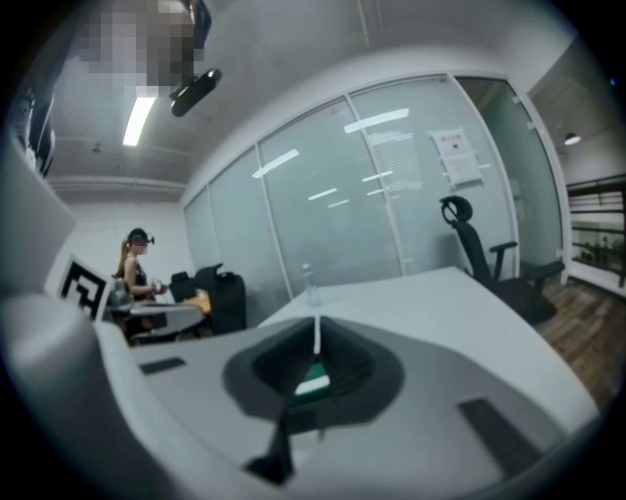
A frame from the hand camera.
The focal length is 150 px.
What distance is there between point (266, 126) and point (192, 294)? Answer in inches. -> Just about 119.7 in.
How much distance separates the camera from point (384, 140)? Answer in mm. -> Somewhere near 977 mm.
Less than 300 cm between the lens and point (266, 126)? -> yes
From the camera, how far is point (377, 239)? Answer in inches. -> It's about 43.8 in away.
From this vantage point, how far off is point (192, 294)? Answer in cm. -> 223.3 cm from the camera.
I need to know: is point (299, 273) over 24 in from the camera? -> yes
